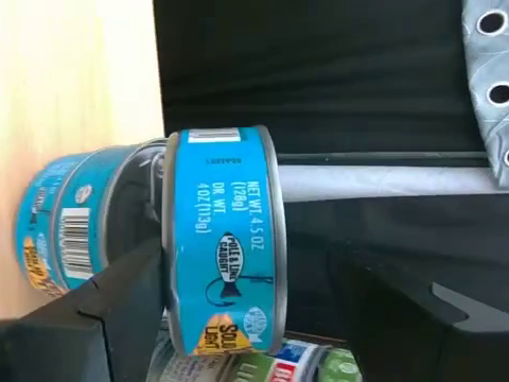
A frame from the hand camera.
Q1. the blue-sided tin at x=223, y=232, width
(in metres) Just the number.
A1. 0.033

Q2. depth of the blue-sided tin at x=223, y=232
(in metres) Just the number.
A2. 0.092

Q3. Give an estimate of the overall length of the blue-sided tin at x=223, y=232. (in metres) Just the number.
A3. 0.068

